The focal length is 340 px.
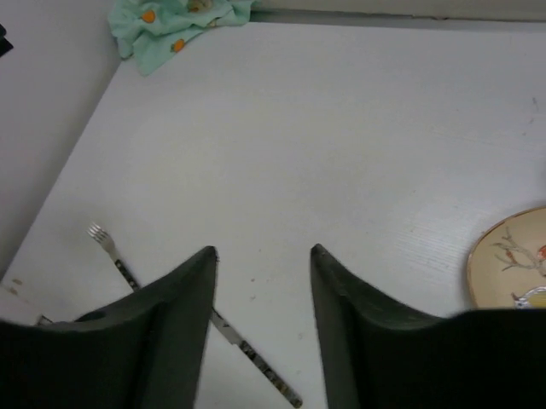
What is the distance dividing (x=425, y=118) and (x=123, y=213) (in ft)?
1.822

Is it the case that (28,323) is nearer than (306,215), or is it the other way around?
(306,215)

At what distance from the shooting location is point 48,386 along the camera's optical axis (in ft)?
0.146

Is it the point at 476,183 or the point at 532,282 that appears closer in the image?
the point at 532,282

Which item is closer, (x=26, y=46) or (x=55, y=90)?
(x=26, y=46)

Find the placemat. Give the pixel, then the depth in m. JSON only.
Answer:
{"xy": [175, 22], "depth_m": 0.746}

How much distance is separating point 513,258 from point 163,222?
529 mm

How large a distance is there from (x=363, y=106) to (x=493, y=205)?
242 mm

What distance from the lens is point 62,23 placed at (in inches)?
26.99

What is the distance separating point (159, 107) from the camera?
70.6cm

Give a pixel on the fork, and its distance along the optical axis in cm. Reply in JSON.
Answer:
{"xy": [109, 250], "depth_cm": 62.0}

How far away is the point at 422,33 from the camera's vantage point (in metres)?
0.563

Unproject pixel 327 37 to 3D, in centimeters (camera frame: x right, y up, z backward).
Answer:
(9.8, 31.6, -62.5)

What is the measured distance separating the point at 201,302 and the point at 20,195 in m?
0.785

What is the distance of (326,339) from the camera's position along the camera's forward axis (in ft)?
0.338

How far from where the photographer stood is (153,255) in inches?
23.14

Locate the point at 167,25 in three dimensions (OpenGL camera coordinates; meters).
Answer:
(-0.239, 0.404, -0.745)

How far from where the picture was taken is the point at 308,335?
0.461 metres

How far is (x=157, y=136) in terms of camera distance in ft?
2.232
